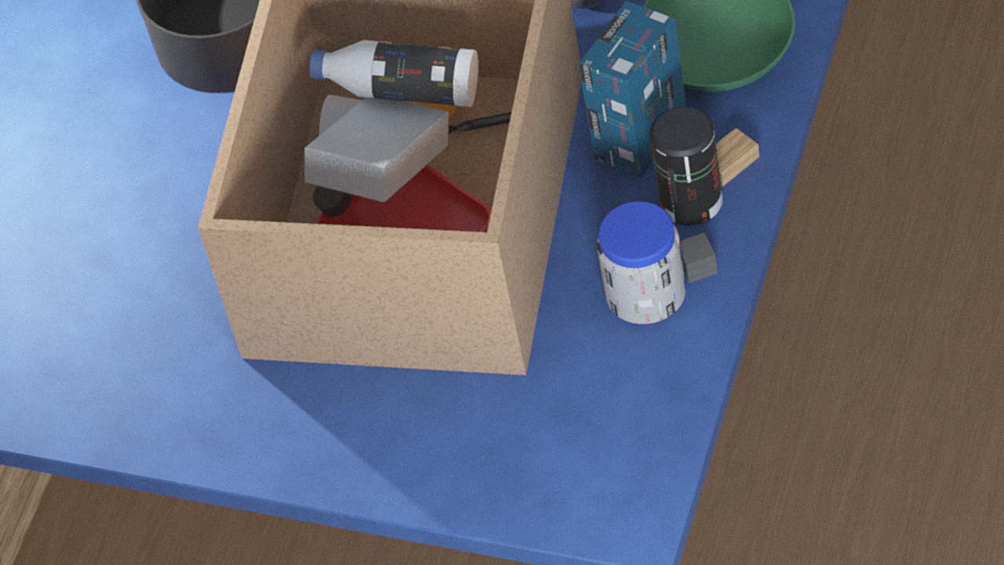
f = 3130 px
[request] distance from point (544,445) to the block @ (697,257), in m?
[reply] The estimated distance from the block @ (697,257) to point (544,445) is 0.26 m.
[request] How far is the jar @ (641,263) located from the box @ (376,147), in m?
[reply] Measured in 3D, the distance from the jar @ (641,263) to the box @ (376,147) is 0.30 m.
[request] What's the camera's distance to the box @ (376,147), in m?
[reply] The box @ (376,147) appears at a camera distance of 3.18 m.
